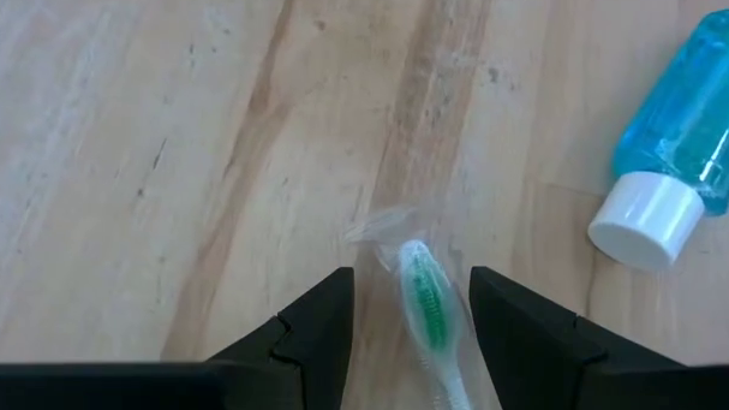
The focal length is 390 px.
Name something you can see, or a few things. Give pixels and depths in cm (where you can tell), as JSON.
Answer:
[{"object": "blue mouthwash bottle", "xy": [682, 135], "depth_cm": 10.8}, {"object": "clear wrapper", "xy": [430, 315]}]

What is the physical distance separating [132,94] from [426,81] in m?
0.10

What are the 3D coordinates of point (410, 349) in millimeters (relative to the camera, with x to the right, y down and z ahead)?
(13, 42, 111)

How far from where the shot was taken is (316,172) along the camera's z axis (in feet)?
0.41

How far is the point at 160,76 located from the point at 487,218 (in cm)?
11.7

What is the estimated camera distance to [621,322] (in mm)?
113

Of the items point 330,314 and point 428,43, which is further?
point 428,43

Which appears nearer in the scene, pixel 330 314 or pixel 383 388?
pixel 330 314

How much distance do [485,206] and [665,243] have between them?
4.8 centimetres

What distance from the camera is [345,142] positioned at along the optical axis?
0.13 meters

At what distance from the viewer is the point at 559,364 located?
62 mm

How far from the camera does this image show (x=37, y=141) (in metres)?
0.12

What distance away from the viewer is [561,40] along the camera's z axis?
13.8cm

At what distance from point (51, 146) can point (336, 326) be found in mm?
112

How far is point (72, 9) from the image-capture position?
5.40 inches

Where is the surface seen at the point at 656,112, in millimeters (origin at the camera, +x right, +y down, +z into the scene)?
(89, -28, 115)

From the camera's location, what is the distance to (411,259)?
116mm

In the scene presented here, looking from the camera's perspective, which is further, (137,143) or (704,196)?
(137,143)
